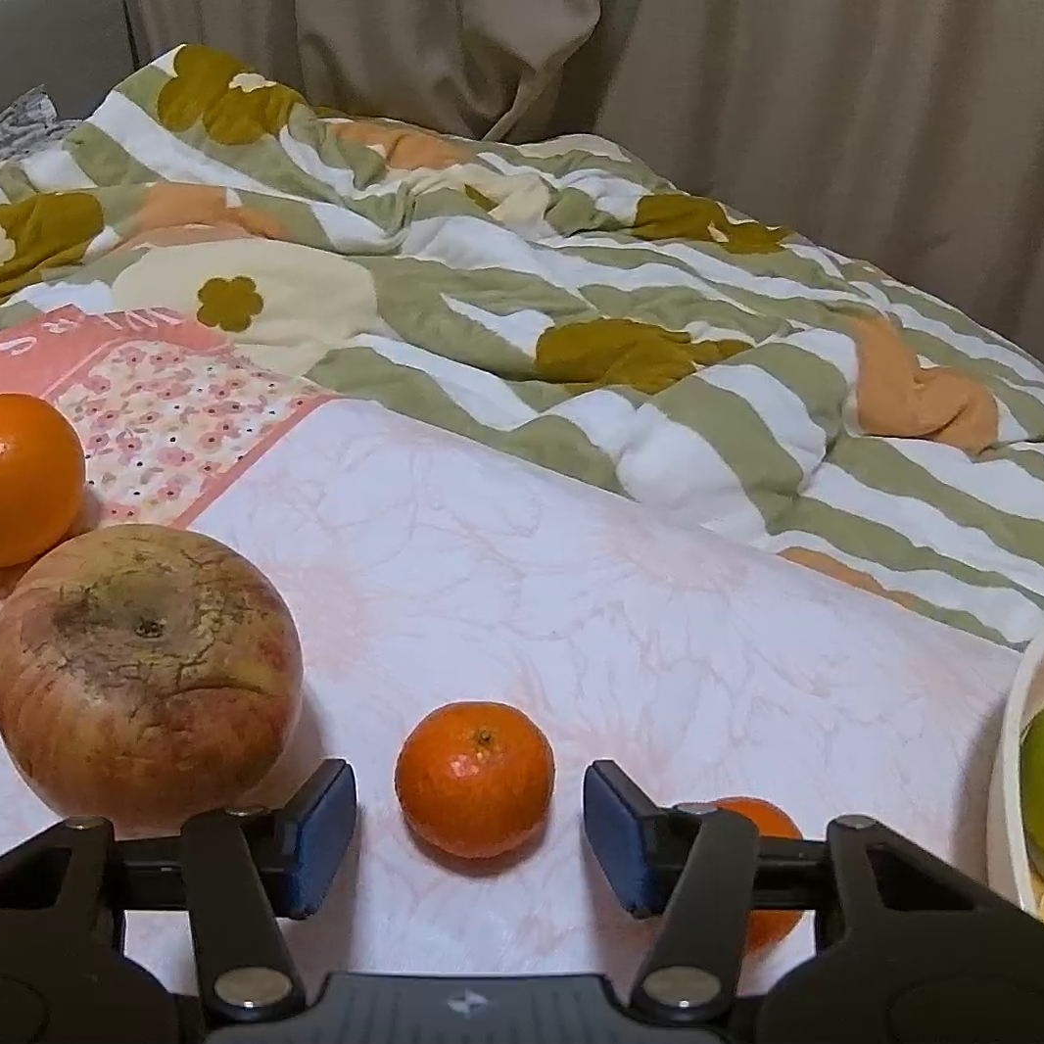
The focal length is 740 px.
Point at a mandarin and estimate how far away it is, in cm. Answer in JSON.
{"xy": [475, 778], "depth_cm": 15.2}
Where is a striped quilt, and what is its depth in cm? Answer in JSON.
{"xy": [552, 293], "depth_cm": 69.4}
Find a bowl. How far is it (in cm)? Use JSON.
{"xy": [1043, 686], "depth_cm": 18.3}
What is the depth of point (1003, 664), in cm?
21.7
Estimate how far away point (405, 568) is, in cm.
22.3
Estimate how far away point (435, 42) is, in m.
0.997
